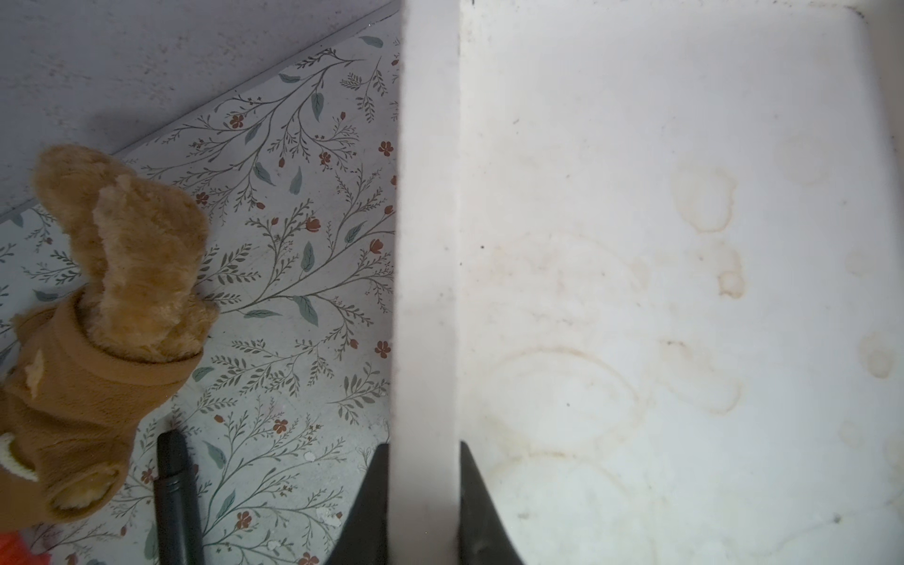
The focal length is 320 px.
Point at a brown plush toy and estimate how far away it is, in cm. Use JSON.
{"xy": [111, 348], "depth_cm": 24.5}
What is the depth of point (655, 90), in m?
0.119
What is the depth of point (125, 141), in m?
0.357
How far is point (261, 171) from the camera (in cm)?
35.1
